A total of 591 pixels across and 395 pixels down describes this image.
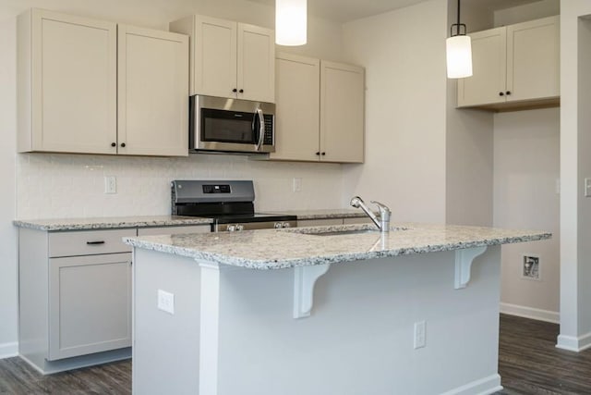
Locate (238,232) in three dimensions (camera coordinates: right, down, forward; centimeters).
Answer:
(-26, 16, 278)

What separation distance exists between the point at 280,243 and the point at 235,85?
7.90 ft

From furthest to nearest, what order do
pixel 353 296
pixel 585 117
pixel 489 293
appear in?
1. pixel 585 117
2. pixel 489 293
3. pixel 353 296

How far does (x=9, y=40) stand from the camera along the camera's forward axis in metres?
3.77

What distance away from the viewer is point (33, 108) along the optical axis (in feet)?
11.8

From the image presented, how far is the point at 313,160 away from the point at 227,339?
309 centimetres

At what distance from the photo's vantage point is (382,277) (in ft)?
8.75

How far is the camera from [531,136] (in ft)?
16.3

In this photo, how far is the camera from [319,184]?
18.1 ft

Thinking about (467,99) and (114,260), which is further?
(467,99)

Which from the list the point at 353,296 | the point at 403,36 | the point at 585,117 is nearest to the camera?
the point at 353,296

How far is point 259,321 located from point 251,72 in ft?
8.89

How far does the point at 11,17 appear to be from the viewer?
377 cm

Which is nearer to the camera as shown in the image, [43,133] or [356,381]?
[356,381]

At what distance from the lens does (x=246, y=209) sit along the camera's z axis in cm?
482

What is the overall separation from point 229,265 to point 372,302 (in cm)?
84

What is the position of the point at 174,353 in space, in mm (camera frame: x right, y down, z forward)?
(-471, 610, 2346)

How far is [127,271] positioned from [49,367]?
70 cm

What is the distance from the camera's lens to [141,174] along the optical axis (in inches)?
171

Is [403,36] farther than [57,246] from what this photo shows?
Yes

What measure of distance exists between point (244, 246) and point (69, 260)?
69.2 inches

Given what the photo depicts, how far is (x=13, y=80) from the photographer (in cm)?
380

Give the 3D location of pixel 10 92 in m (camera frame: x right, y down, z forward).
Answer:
(-1.80, -0.66, 3.79)
